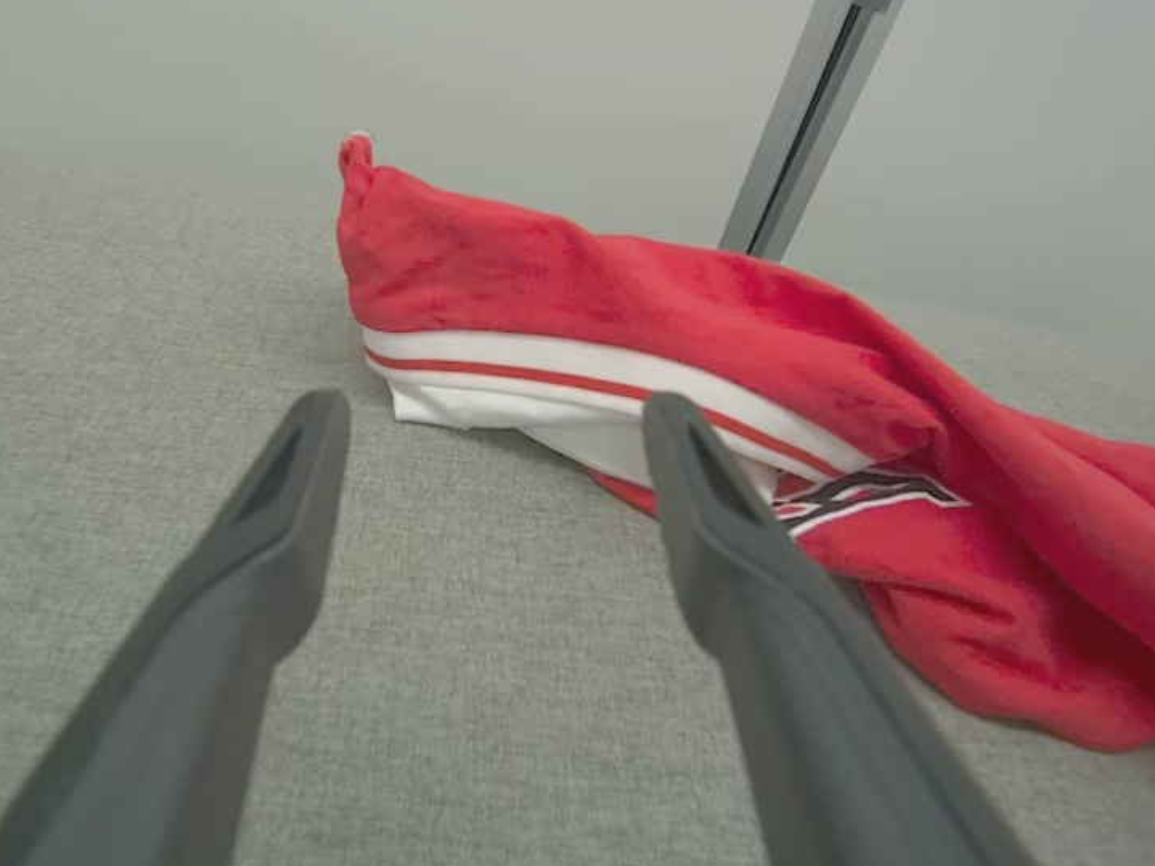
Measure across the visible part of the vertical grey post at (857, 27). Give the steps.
Real size ≈ 6.5 cm
Opposite edges: (813, 7), (884, 40)
Size in pixels = √((884 − 813)² + (40 − 7)²) = 78 px
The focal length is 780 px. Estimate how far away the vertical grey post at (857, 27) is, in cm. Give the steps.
Depth = focal length × real size / size in pixels = 780 × 6.5 / 78 = 65.0 cm
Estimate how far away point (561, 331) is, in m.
0.229
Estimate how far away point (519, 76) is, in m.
0.644
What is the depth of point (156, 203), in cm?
35.1
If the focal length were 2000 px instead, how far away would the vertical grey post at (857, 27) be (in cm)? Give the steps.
Depth = focal length × real size / size in pixels = 2000 × 6.5 / 78 = 166.7 cm
